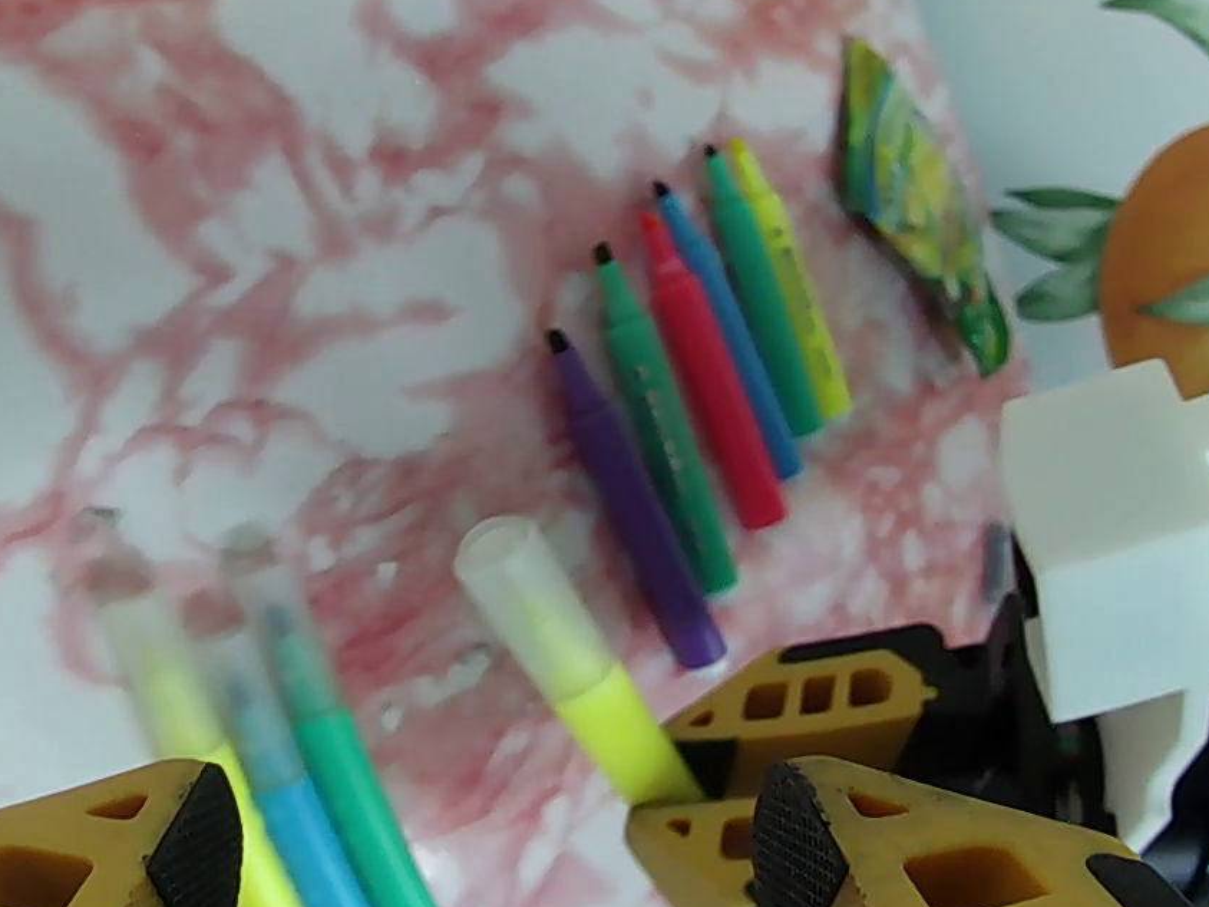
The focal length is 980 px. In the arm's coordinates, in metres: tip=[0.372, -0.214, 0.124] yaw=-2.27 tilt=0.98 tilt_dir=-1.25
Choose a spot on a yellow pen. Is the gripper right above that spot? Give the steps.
Yellow pen: at (770, 213)
Going straight down, the gripper lands at: (85, 694)
Gap right in the picture ≈ 0.241 m
Gap up in the picture ≈ 0.171 m
Picture right, in the arm's axes = (cos(yaw), sin(yaw)) = (cos(-2.27), sin(-2.27)) = (-0.644, -0.765)
Picture up, in the arm's axes = (-sin(yaw), cos(yaw)) = (0.765, -0.644)
Move = gap right · picture right + gap up · picture up = 0.241 · (-0.644, -0.765) + 0.171 · (0.765, -0.644) = (-0.024, -0.294) m
Goal = tip + move = (0.372, -0.214) + (-0.024, -0.294) = (0.348, -0.508) m
Length of the move = √((-0.024)² + (-0.294)²) = 0.295 m
Lined up (within 0.02 m)? 0.295 ≥ 0.02, so no
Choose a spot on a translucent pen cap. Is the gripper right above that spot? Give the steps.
Translucent pen cap: at (261, 580)
Going straight down, the gripper lands at: (85, 694)
Gap right in the picture ≈ 0.041 m
Gap up in the picture ≈ 0.027 m
Picture right, in the arm's axes = (cos(yaw), sin(yaw)) = (cos(-2.27), sin(-2.27)) = (-0.644, -0.765)
Picture up, in the arm's axes = (-sin(yaw), cos(yaw)) = (0.765, -0.644)
Move = gap right · picture right + gap up · picture up = 0.041 · (-0.644, -0.765) + 0.027 · (0.765, -0.644) = (-0.006, -0.049) m
Goal = tip + move = (0.372, -0.214) + (-0.006, -0.049) = (0.366, -0.263) m
Length of the move = √((-0.006)² + (-0.049)²) = 0.049 m
Lined up (within 0.02 m)? 0.049 ≥ 0.02, so no
